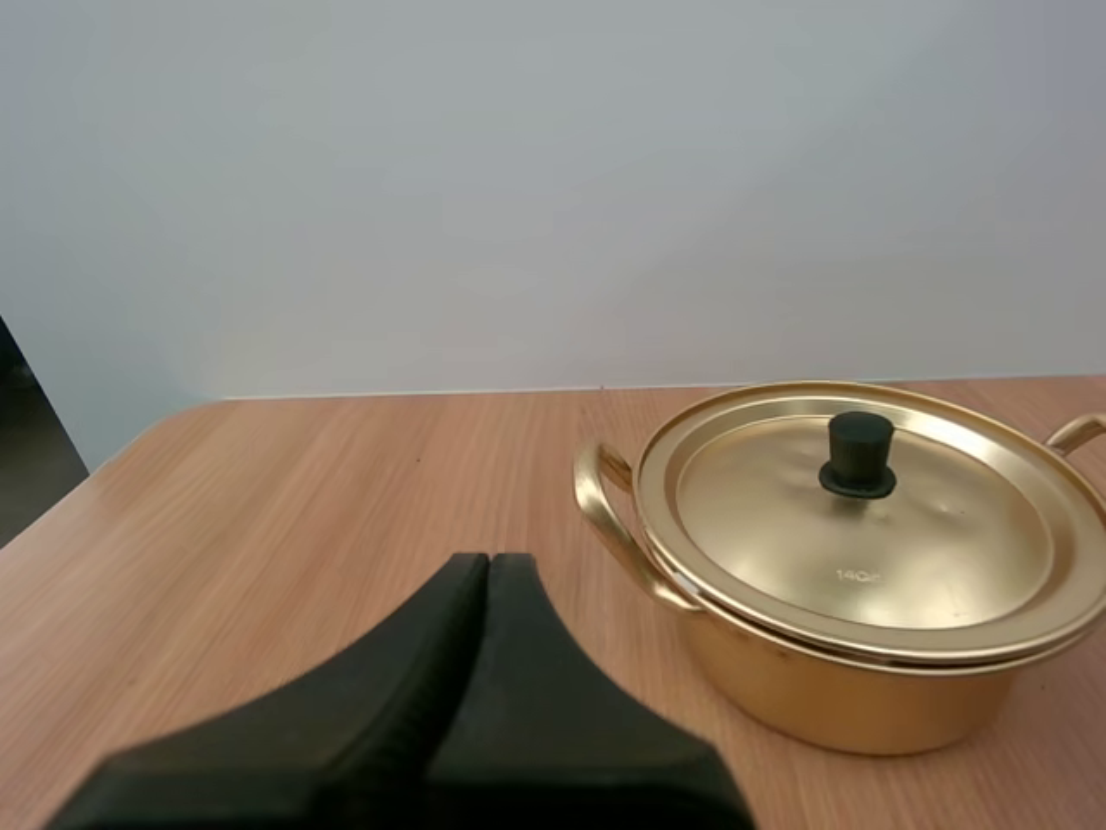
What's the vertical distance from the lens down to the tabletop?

229 mm.

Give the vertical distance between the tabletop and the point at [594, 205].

134 mm.

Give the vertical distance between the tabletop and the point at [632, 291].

74 mm.

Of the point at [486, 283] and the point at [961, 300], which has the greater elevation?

The point at [486, 283].

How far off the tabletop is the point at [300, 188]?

155 mm.

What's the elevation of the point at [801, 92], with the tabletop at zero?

194 mm.

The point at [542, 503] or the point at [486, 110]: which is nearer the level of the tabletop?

The point at [542, 503].

